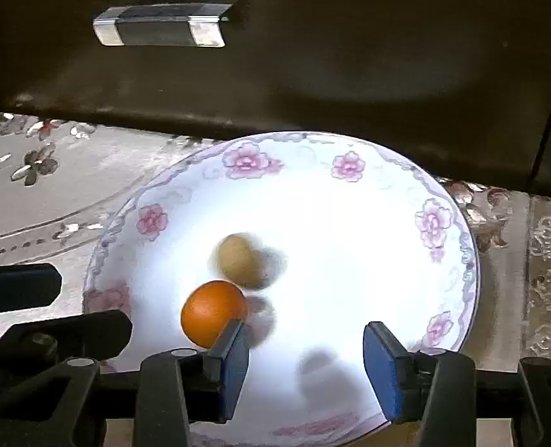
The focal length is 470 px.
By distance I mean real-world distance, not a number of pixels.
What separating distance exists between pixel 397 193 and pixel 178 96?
0.524 ft

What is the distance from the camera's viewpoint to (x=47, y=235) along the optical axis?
11.16 inches

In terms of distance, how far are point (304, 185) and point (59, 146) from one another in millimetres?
201

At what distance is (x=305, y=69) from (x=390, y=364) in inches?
7.67

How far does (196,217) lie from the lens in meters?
0.260

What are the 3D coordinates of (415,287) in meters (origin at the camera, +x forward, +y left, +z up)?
(0.211, -0.064, -0.030)

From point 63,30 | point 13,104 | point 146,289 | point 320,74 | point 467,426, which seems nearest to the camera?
point 467,426

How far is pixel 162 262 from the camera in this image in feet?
0.802

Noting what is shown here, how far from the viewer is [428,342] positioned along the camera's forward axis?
0.181m

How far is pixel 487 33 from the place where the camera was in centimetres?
20.1

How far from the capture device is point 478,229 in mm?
240

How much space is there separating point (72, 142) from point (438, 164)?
0.863ft

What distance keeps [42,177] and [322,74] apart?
21.5cm

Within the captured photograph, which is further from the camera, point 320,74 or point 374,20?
point 320,74

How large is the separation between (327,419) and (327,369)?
0.029 meters

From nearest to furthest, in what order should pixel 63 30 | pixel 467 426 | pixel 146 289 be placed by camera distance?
pixel 467 426 → pixel 146 289 → pixel 63 30

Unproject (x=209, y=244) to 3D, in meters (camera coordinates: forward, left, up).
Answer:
(0.253, 0.035, -0.011)

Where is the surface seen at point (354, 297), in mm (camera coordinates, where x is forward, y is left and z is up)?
(220, -37, -35)

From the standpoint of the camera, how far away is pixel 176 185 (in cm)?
26.0

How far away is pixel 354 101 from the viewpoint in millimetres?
261

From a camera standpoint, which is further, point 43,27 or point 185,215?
point 43,27

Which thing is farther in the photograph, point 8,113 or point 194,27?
point 8,113

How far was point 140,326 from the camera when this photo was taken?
21.5 cm
